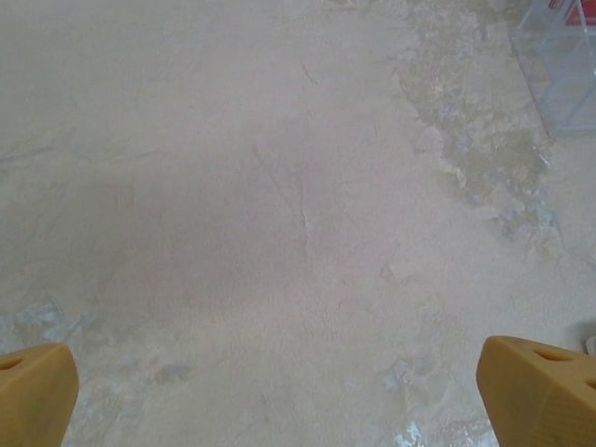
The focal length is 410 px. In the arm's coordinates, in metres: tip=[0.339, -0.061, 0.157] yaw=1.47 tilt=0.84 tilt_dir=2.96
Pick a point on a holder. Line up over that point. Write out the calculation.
Holder: at (568, 76)
Going straight down, the gripper lands at: (246, 366)
Error right in the image: about 0.251 m
Error up in the image: about 0.219 m
Image right, in the arm's axes = (cos(yaw), sin(yaw)) = (cos(1.47), sin(1.47)) = (0.101, 0.995)
Image up, in the arm's axes = (-sin(yaw), cos(yaw)) = (-0.995, 0.101)
Move = error right * image right + error up * image up = 0.251 * (0.101, 0.995) + 0.219 * (-0.995, 0.101) = (-0.193, 0.272) m
New position = tip + move = (0.339, -0.061) + (-0.193, 0.272) = (0.146, 0.211) m
Length of the move = sqrt((-0.193)^2 + 0.272^2) = 0.334 m
Lined up before the move (within 0.02 m)? 0.334 >= 0.02, so no
